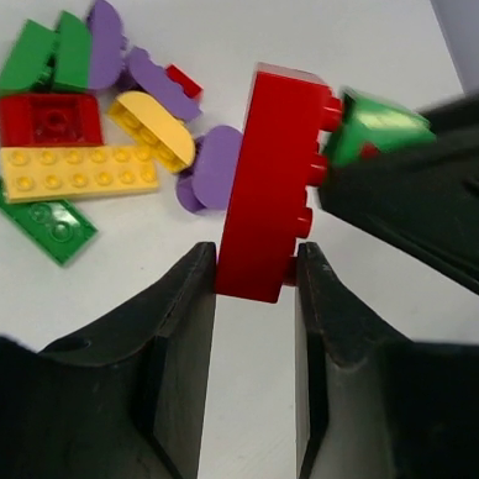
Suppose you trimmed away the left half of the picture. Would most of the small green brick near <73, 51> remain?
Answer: no
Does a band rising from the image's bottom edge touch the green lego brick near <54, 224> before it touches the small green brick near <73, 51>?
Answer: yes
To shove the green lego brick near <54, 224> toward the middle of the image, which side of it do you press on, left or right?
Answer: left
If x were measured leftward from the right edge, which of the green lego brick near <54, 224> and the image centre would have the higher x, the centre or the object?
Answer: the object
